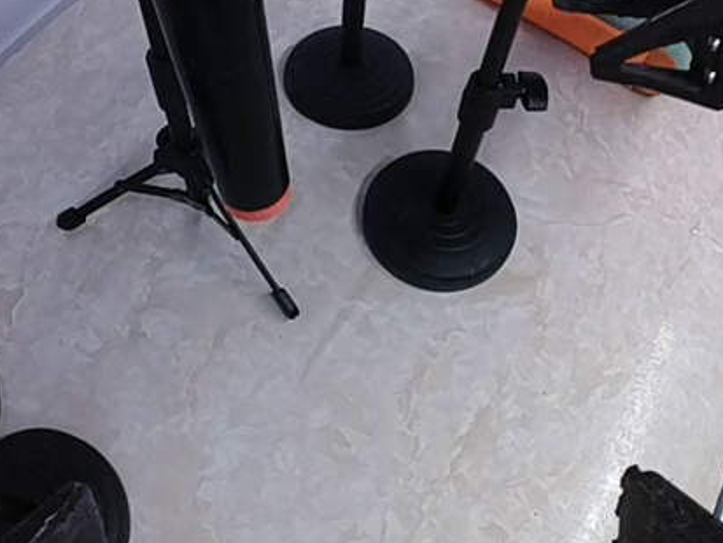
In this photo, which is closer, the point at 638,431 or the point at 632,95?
the point at 638,431

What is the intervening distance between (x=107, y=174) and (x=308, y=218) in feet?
0.539

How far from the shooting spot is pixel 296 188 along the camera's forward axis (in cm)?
45.8

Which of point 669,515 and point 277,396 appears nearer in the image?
point 669,515

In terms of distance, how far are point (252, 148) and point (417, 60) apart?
33.2cm

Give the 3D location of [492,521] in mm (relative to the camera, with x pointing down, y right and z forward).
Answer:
(157, 82, 363)

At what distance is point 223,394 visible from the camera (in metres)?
0.388

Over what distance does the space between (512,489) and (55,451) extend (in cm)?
28.9

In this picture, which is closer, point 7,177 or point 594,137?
point 7,177

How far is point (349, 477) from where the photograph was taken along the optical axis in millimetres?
371

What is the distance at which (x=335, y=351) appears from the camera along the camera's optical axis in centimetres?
40.5

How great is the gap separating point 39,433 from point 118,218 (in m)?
0.170

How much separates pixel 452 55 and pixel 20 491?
488 mm

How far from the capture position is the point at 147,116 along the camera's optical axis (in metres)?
0.480

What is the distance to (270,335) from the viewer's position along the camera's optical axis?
1.335ft

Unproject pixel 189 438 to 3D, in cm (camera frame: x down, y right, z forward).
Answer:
(10.7, -10.8, 37.4)

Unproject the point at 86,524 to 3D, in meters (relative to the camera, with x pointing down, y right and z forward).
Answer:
(0.044, -0.046, 0.092)

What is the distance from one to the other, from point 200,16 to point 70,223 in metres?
0.298

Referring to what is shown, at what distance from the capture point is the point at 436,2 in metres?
0.562

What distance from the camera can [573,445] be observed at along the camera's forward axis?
386 millimetres

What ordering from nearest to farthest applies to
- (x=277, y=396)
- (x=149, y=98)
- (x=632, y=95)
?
(x=277, y=396), (x=149, y=98), (x=632, y=95)

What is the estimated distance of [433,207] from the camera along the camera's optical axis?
43.4 cm

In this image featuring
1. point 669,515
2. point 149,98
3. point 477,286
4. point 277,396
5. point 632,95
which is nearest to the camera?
point 669,515
